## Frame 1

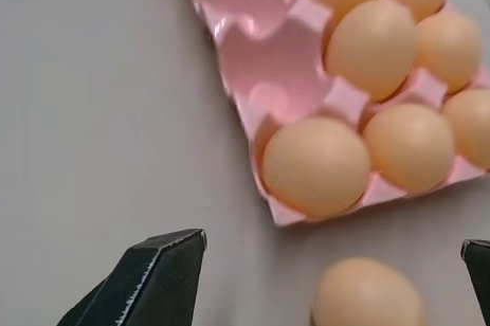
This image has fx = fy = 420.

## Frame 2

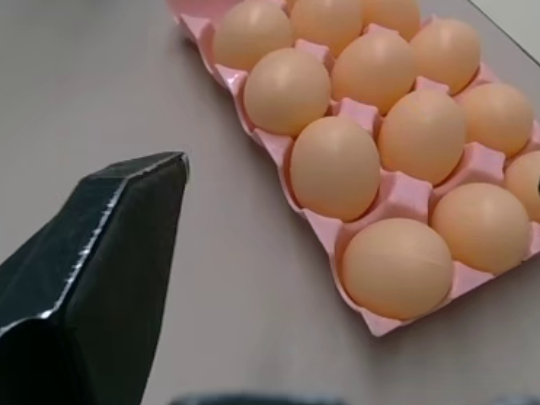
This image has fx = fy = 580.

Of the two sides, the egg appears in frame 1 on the right.
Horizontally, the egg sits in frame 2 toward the right.
